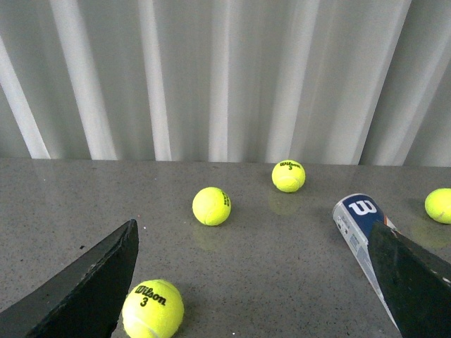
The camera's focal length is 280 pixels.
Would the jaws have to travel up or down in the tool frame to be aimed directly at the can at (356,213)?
Down
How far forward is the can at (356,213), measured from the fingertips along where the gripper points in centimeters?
25.6 centimetres
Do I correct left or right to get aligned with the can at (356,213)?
Right
